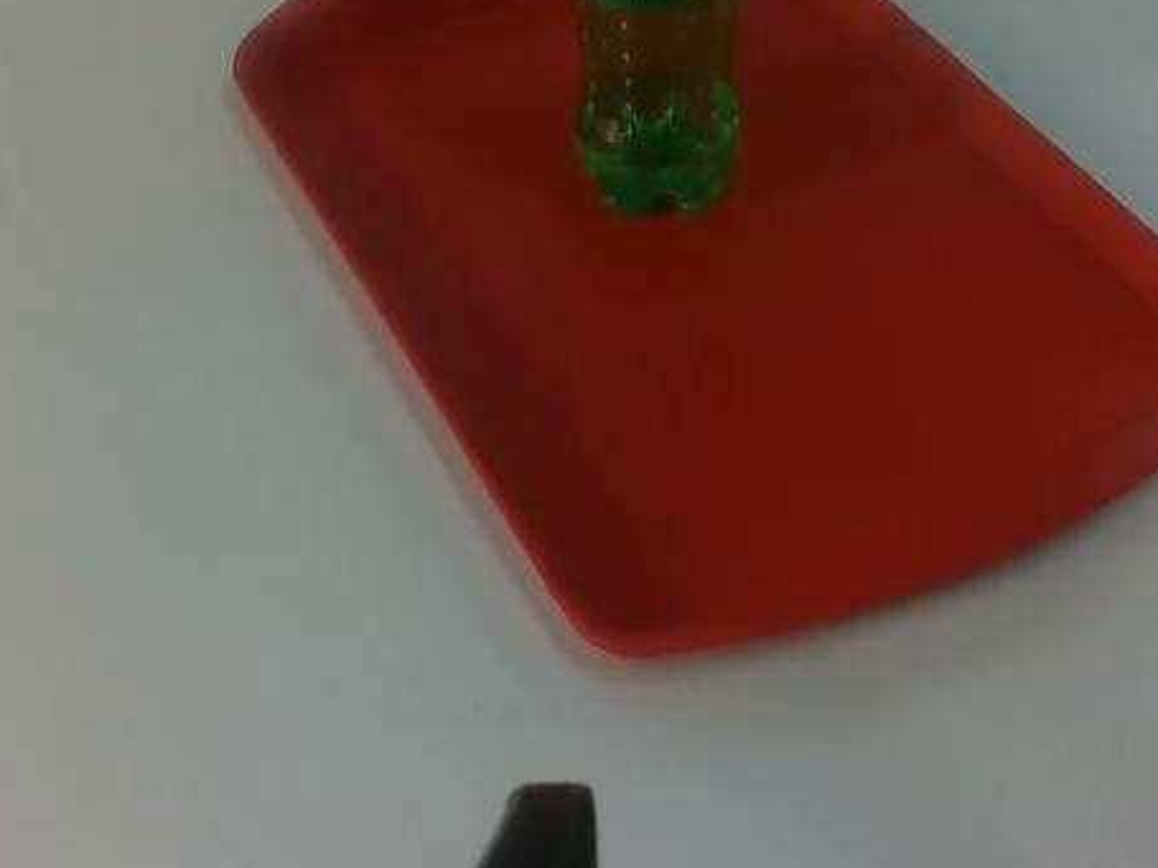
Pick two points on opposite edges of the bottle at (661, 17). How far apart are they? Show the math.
Physical size ~ 5.3 cm
Edges: (579, 17), (736, 17)
Size in pixels = 736 - 579 = 157 px
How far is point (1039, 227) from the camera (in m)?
0.57
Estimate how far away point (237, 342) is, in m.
0.55
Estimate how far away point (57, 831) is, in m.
0.43
